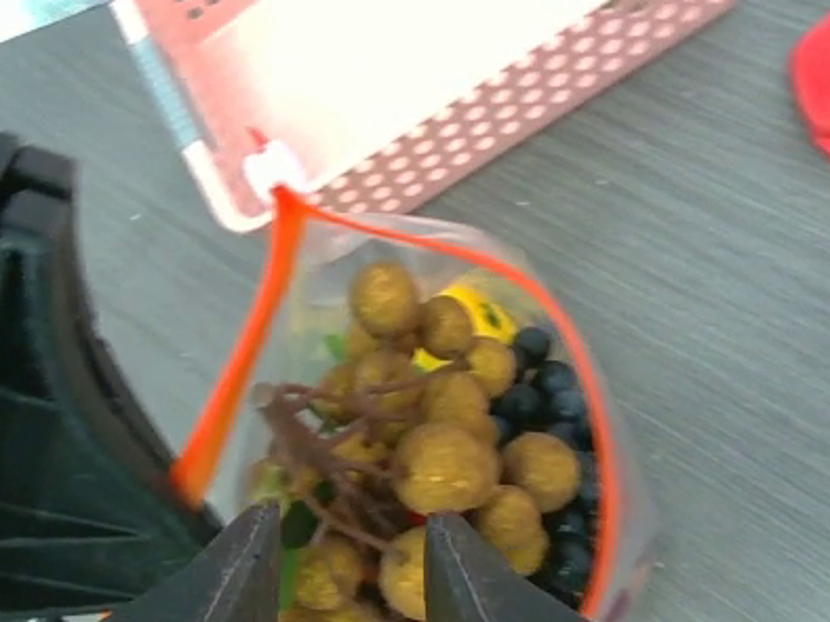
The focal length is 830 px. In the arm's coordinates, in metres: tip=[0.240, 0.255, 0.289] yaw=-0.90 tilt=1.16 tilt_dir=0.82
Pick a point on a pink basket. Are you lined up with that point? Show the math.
Pink basket: pixel (394, 45)
Spot straight below the gripper: (536, 602)
Offset right in the picture ≈ -0.062 m
Offset up in the picture ≈ 0.324 m
Picture right, in the arm's axes = (cos(yaw), sin(yaw)) = (cos(-0.90), sin(-0.90)) = (0.622, -0.783)
Picture up, in the arm's axes = (-sin(yaw), cos(yaw)) = (0.783, 0.622)
Move = offset right * picture right + offset up * picture up = -0.062 * (0.622, -0.783) + 0.324 * (0.783, 0.622) = (0.215, 0.250) m
New position = tip + move = (0.240, 0.255) + (0.215, 0.250) = (0.455, 0.505) m
Distance to move = sqrt(0.215^2 + 0.250^2) = 0.330 m
Lined up (within 0.02 m)? 0.330 >= 0.02, so no
